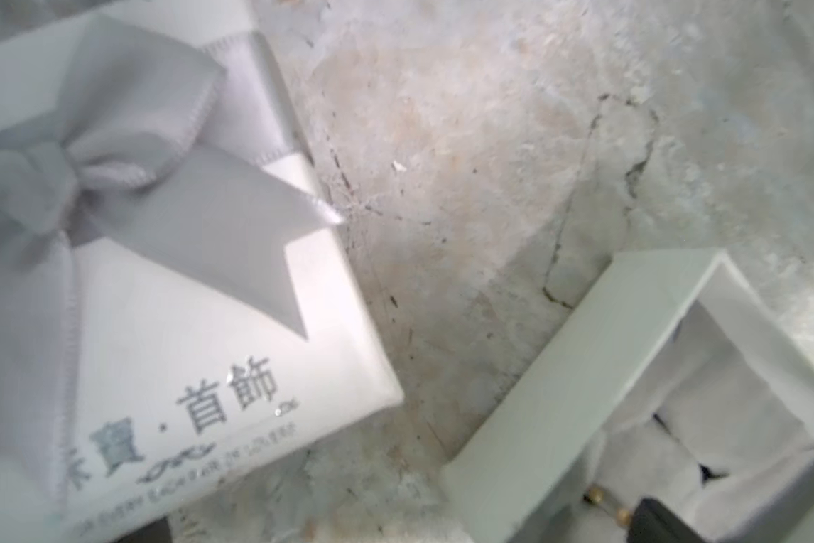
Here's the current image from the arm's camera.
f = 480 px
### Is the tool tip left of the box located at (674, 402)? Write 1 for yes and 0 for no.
1

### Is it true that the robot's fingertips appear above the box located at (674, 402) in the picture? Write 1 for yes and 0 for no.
0

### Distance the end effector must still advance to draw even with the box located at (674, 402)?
about 2.2cm

